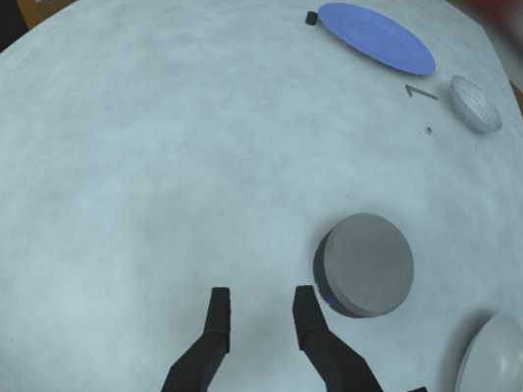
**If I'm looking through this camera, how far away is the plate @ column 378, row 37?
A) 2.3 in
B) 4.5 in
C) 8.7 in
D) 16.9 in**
D

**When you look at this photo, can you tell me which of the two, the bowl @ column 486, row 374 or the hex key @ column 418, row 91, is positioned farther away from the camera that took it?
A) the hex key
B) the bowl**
A

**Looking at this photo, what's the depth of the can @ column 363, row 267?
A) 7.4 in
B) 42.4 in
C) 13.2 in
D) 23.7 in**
A

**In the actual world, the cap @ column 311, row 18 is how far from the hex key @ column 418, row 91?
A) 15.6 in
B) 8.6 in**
B

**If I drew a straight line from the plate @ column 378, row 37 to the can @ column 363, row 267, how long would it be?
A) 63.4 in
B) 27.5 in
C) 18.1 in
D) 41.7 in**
C

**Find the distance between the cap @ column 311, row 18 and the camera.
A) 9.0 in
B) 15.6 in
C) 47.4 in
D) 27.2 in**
B

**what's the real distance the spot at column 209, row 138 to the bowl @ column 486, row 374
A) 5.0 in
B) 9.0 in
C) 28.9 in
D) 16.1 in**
D

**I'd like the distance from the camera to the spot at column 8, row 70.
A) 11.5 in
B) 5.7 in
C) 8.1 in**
A

